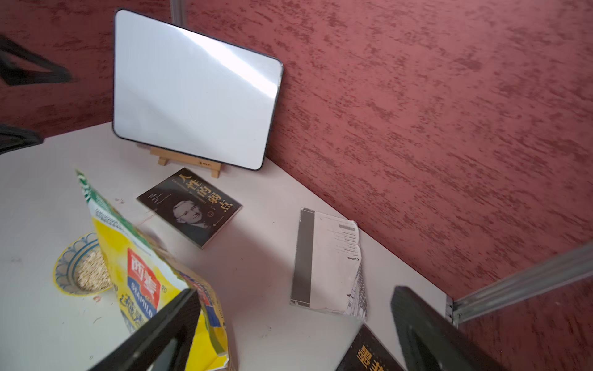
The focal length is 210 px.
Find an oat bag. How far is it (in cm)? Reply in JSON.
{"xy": [149, 279], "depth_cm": 23.5}
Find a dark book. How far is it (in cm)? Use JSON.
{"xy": [194, 206], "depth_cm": 54.1}
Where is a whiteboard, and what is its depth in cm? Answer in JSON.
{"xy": [196, 88], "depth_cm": 55.5}
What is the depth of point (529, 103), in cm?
35.6
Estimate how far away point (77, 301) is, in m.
0.37
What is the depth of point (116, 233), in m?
0.24
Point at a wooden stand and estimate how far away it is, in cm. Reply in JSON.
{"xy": [165, 155], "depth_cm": 58.1}
